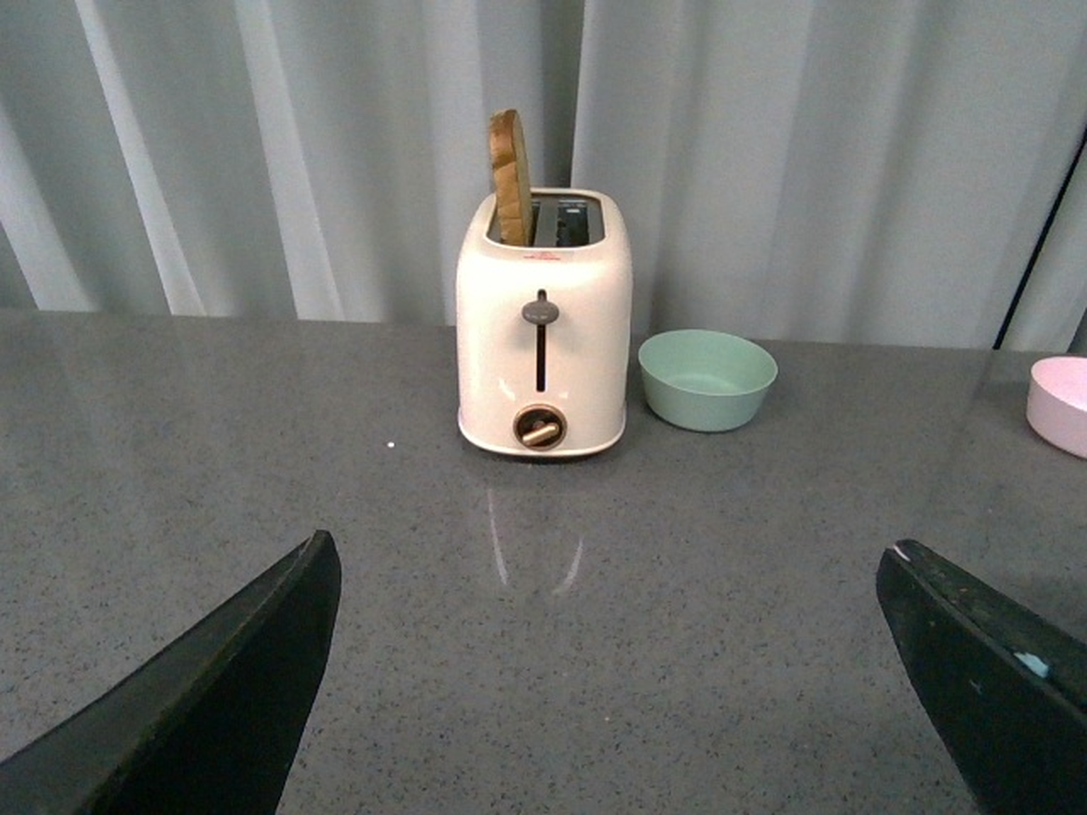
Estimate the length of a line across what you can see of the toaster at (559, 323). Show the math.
Actual size ≈ 12.1 cm
Edges: (457, 323), (629, 323)
Size in pixels = 629 - 457 = 172 px
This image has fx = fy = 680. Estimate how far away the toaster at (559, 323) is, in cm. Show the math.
Depth = focal length * actual size / size in pixels = 680 * 12.1 / 172 = 47.8 cm
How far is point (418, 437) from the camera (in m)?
0.568
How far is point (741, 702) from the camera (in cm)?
35.5
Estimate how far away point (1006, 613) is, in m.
0.079
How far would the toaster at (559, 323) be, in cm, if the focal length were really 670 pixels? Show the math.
Depth = focal length * actual size / size in pixels = 670 * 12.1 / 172 = 47.1 cm
